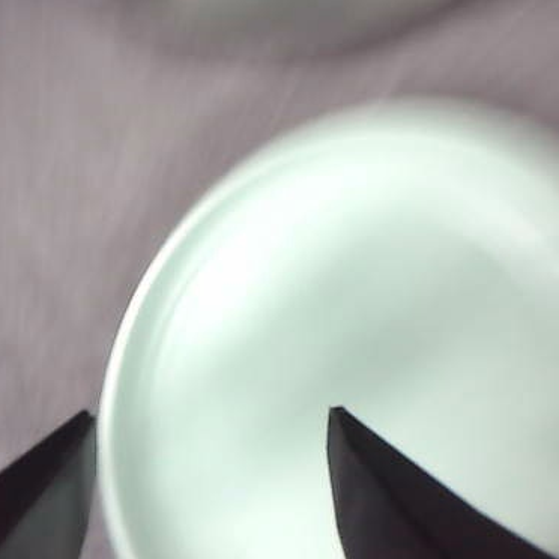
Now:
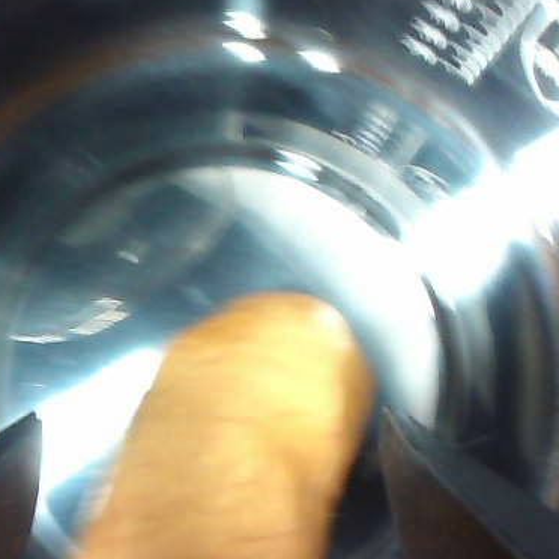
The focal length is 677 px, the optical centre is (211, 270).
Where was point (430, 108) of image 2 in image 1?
out of view
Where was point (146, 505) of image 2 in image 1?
out of view
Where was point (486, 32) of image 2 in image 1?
out of view
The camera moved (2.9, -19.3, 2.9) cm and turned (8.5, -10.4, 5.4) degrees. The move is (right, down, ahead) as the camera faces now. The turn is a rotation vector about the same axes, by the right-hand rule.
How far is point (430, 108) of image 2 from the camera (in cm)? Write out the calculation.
Same point in image 1: out of view, so can't triangulate
Depth ≈ 17.1 cm
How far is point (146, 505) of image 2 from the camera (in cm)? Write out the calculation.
Same point in image 1: out of view, so can't triangulate
Depth ≈ 12.8 cm
